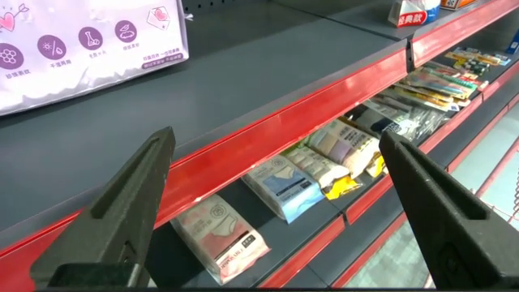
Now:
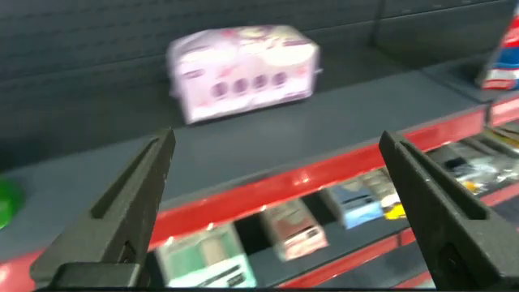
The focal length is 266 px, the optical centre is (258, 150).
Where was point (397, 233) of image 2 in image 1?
[342, 212]
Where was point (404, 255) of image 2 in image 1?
[350, 234]
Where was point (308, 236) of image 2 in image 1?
[245, 245]
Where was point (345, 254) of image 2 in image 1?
[291, 253]
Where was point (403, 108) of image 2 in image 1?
[316, 57]
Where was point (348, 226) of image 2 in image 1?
[289, 220]
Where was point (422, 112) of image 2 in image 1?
[339, 58]
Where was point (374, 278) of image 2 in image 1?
[329, 263]
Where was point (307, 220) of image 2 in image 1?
[240, 225]
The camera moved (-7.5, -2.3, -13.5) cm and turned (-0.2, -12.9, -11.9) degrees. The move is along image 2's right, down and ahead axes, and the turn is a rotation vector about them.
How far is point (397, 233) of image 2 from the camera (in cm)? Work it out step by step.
Same point in image 1: (342, 212)
Lens distortion: small
Corrected for the turn = (342, 212) rotated by (0.2, 12.9, 11.9) degrees = (397, 241)
Shift in y = 241 - 233 = 8 px, too small to triangulate
Depth ~ 74.1 cm
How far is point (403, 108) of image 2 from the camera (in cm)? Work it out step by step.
Same point in image 1: (316, 57)
Lens distortion: small
Corrected for the turn = (316, 57) rotated by (0.2, 12.9, 11.9) degrees = (403, 69)
Shift in y = 69 - 108 = -39 px
Pixels from centre = 69 - 150 = -81 px
Depth = (focal length * move down - pixels from centre * move ahead) / shift = (266 * (-2.3) - (-81) * (-13.5)) / (-39) = (-611.8 - 1093.5) / (-39) = -1705.3 / (-39) = 43.7 cm
